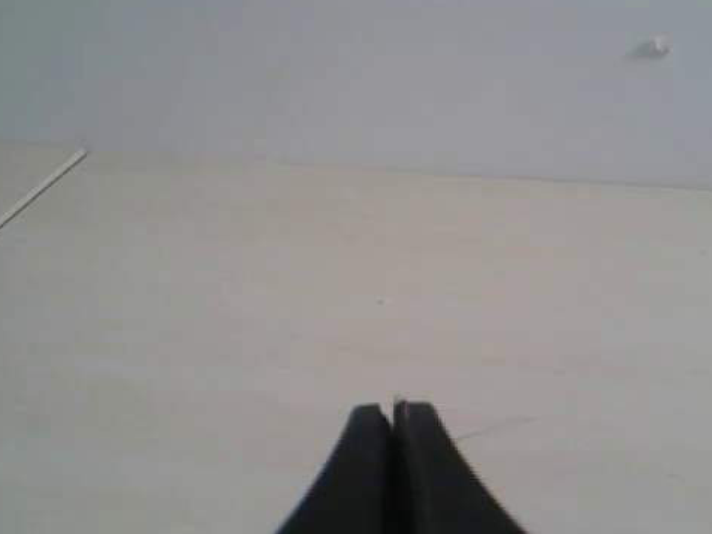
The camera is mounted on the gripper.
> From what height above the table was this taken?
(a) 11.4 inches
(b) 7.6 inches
(a)
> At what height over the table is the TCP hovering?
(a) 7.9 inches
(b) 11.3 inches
(a)
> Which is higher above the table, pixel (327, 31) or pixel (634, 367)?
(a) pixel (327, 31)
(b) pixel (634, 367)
(a)
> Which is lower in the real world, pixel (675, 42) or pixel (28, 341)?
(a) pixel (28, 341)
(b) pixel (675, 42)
(a)
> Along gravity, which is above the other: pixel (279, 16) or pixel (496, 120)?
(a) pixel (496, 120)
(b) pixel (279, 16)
(b)
